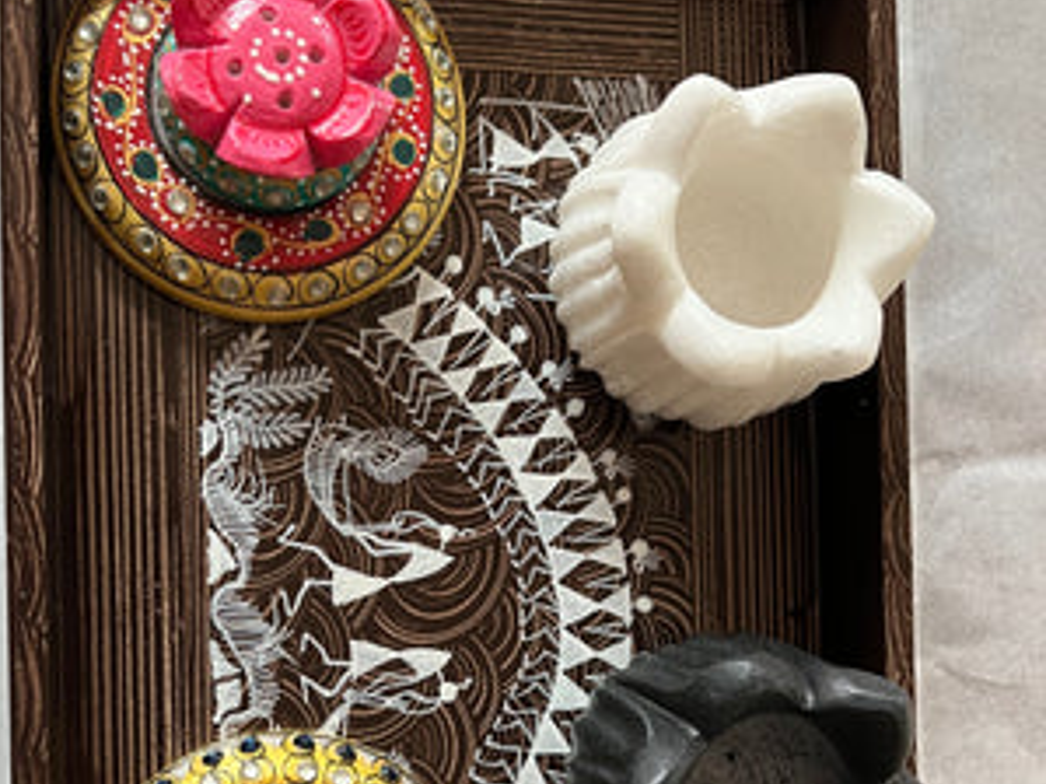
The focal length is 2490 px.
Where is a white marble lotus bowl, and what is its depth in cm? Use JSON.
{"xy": [732, 250], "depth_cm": 56.7}
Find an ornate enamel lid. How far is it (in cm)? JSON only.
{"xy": [257, 113], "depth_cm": 53.2}
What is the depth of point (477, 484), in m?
0.579
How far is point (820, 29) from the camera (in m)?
0.595
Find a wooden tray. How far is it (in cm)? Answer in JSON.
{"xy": [683, 519], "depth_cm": 59.1}
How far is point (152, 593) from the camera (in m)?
0.563
